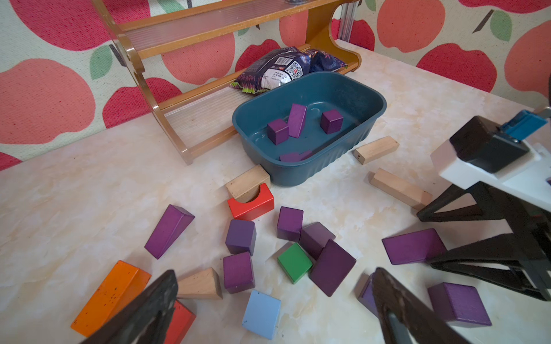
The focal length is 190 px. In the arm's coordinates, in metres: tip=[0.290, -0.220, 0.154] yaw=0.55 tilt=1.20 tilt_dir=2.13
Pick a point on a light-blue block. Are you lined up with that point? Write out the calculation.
Light-blue block: at (261, 309)
Going straight down, the gripper lands at: (276, 312)
Error right in the image ~ -0.014 m
Error up in the image ~ 0.003 m
Image right, in the arm's axes = (cos(yaw), sin(yaw)) = (cos(0.55), sin(0.55)) = (0.853, 0.523)
Image up, in the arm's axes = (-sin(yaw), cos(yaw)) = (-0.523, 0.853)
Move = error right * image right + error up * image up = -0.014 * (0.853, 0.523) + 0.003 * (-0.523, 0.853) = (-0.014, -0.005) m
New position = tip + move = (0.290, -0.220) + (-0.014, -0.005) = (0.276, -0.225) m
Length of the move = sqrt((-0.014)**2 + (-0.005)**2) = 0.015 m
Lined up (within 0.02 m)? 0.015 < 0.02, so yes
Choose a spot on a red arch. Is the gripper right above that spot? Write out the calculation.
Red arch: at (250, 205)
Going straight down, the gripper lands at: (276, 312)
Error right in the image ~ -0.032 m
Error up in the image ~ 0.108 m
Image right, in the arm's axes = (cos(yaw), sin(yaw)) = (cos(0.55), sin(0.55)) = (0.853, 0.523)
Image up, in the arm's axes = (-sin(yaw), cos(yaw)) = (-0.523, 0.853)
Move = error right * image right + error up * image up = -0.032 * (0.853, 0.523) + 0.108 * (-0.523, 0.853) = (-0.084, 0.075) m
New position = tip + move = (0.290, -0.220) + (-0.084, 0.075) = (0.206, -0.145) m
Length of the move = sqrt((-0.084)**2 + 0.075**2) = 0.113 m
Lined up (within 0.02 m)? 0.113 >= 0.02, so no
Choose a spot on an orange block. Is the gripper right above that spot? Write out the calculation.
Orange block: at (112, 293)
Going straight down, the gripper lands at: (276, 312)
Error right in the image ~ -0.164 m
Error up in the image ~ 0.016 m
Image right, in the arm's axes = (cos(yaw), sin(yaw)) = (cos(0.55), sin(0.55)) = (0.853, 0.523)
Image up, in the arm's axes = (-sin(yaw), cos(yaw)) = (-0.523, 0.853)
Move = error right * image right + error up * image up = -0.164 * (0.853, 0.523) + 0.016 * (-0.523, 0.853) = (-0.148, -0.072) m
New position = tip + move = (0.290, -0.220) + (-0.148, -0.072) = (0.142, -0.292) m
Length of the move = sqrt((-0.148)**2 + (-0.072)**2) = 0.165 m
Lined up (within 0.02 m)? 0.165 >= 0.02, so no
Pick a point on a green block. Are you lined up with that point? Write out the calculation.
Green block: at (295, 262)
Going straight down, the gripper lands at: (276, 312)
Error right in the image ~ 0.023 m
Error up in the image ~ 0.045 m
Image right, in the arm's axes = (cos(yaw), sin(yaw)) = (cos(0.55), sin(0.55)) = (0.853, 0.523)
Image up, in the arm's axes = (-sin(yaw), cos(yaw)) = (-0.523, 0.853)
Move = error right * image right + error up * image up = 0.023 * (0.853, 0.523) + 0.045 * (-0.523, 0.853) = (-0.004, 0.050) m
New position = tip + move = (0.290, -0.220) + (-0.004, 0.050) = (0.286, -0.170) m
Length of the move = sqrt((-0.004)**2 + 0.050**2) = 0.050 m
Lined up (within 0.02 m)? 0.050 >= 0.02, so no
